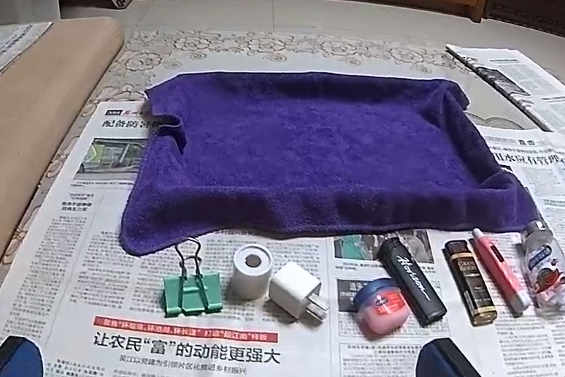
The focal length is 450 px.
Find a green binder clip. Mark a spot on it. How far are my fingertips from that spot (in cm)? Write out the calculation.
Where the fingertips would meet: pixel (229, 331), depth ≈ 13.1 cm
Green binder clip: pixel (194, 294), depth ≈ 32.2 cm
Forward = object depth - fingertip depth = 32.2 - 13.1 = 19.1 cm
Right of the fingertips ≈ -2.6 cm
Down from the fingertips ≈ 2.3 cm
Distance = sqrt(forward^2 + right^2 + down^2) = sqrt(19.1^2 + (-2.6)^2 + 2.3^2) = 19.4 cm
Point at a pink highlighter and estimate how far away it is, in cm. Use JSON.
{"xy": [486, 251], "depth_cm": 34.2}
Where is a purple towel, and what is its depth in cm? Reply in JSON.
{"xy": [308, 152], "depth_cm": 44.8}
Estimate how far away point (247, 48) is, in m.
0.644
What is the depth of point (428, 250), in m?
0.360
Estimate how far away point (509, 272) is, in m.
0.322
